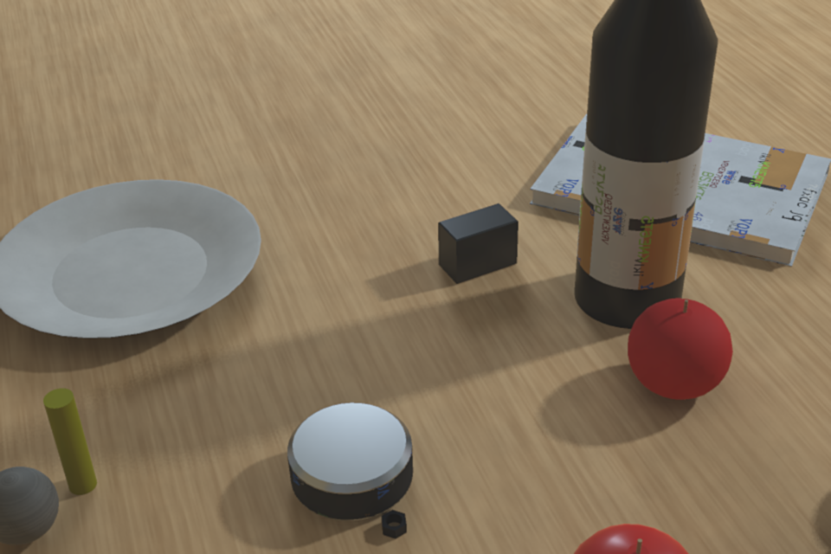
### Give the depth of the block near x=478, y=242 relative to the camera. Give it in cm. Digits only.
96.9

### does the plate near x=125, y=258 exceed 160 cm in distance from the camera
no

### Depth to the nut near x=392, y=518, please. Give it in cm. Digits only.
77.4

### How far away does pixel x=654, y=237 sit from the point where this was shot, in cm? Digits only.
87.9

